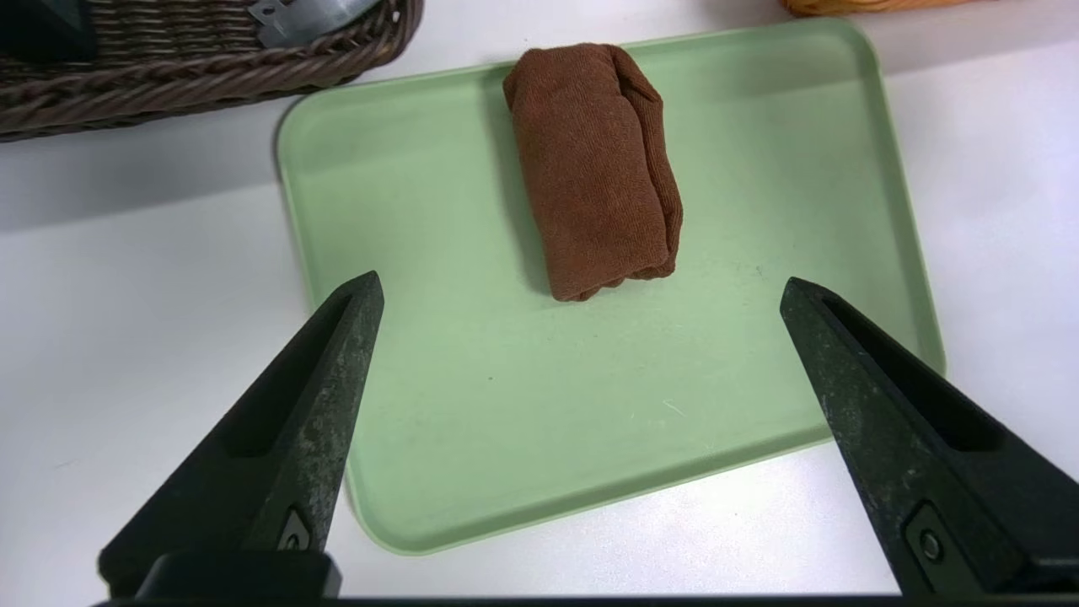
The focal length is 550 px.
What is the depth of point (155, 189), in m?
0.304
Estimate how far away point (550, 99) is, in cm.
28.3
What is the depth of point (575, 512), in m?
0.319
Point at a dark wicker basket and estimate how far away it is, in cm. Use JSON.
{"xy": [189, 81], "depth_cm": 22.3}
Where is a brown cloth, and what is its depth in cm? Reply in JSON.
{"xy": [582, 98], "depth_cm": 27.9}
